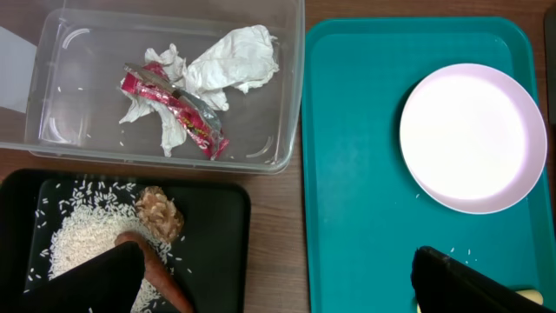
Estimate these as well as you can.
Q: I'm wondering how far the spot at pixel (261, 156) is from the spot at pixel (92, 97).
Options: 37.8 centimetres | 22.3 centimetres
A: 22.3 centimetres
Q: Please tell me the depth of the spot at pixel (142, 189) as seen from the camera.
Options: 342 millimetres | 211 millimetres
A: 342 millimetres
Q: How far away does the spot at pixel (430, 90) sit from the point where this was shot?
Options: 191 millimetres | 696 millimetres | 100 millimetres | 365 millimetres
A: 365 millimetres
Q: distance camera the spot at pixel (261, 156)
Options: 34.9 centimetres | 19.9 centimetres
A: 34.9 centimetres
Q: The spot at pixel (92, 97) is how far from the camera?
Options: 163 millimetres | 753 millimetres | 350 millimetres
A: 350 millimetres
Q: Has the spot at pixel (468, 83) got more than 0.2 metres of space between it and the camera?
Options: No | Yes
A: Yes
